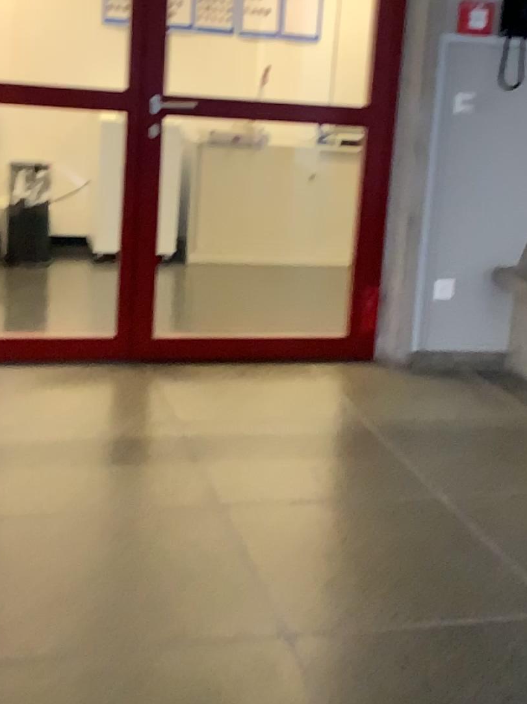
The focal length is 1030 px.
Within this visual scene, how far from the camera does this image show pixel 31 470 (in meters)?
3.10

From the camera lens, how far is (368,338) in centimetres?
445

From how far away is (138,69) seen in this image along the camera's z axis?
13.0ft

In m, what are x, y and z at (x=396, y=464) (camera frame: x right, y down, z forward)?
(0.43, 0.36, 3.32)

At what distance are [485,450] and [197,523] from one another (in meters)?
1.16

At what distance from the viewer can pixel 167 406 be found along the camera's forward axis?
3.71 m

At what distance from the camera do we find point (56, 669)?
7.00ft

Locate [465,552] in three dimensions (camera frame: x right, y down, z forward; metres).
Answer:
(0.53, 0.52, 2.76)

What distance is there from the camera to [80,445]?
331 cm

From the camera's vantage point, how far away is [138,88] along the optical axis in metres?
3.96

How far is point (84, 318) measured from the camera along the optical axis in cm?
434

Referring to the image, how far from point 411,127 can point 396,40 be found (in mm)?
362

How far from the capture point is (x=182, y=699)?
2073 mm

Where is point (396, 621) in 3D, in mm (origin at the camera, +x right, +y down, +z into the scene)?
(304, 608, 2408)

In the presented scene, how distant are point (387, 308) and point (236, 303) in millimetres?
715
